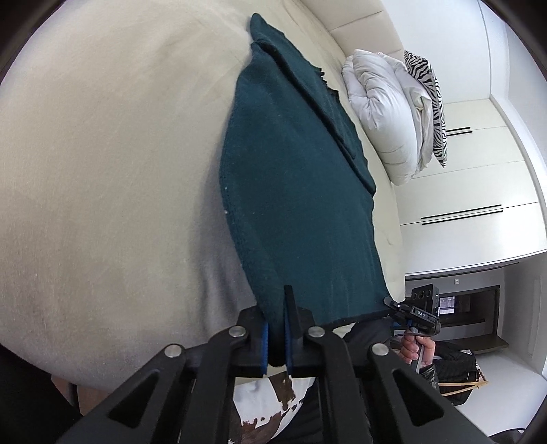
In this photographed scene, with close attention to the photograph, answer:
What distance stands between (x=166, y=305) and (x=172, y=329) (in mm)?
14

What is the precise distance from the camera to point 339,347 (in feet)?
0.214

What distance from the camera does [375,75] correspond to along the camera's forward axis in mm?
604

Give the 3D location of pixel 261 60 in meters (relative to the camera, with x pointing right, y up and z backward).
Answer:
(-0.015, 0.216, -0.190)

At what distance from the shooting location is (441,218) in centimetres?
152.1

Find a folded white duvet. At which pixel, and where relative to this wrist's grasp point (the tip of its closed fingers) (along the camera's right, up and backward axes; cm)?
[386,113], offset (41.6, 49.2, -46.3)

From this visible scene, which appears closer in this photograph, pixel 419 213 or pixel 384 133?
pixel 384 133

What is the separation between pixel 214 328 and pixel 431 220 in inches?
84.02

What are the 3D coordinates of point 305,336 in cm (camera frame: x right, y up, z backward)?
(1.2, -3.8, -7.3)

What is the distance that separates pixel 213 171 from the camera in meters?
0.140

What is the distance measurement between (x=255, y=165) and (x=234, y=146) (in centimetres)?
2.3

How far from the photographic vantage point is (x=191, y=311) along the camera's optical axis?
114mm

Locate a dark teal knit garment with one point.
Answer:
(293, 191)

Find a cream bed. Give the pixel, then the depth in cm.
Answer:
(102,170), 7.9 cm

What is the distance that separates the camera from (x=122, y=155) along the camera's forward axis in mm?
89

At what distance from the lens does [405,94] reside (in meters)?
0.587

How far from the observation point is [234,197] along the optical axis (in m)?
0.143

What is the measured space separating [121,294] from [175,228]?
0.050 metres

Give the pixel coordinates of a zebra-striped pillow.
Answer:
(438,119)

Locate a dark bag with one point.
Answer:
[454, 372]

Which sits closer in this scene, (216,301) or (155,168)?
(155,168)

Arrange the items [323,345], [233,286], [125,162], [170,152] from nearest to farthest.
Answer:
[323,345], [125,162], [170,152], [233,286]
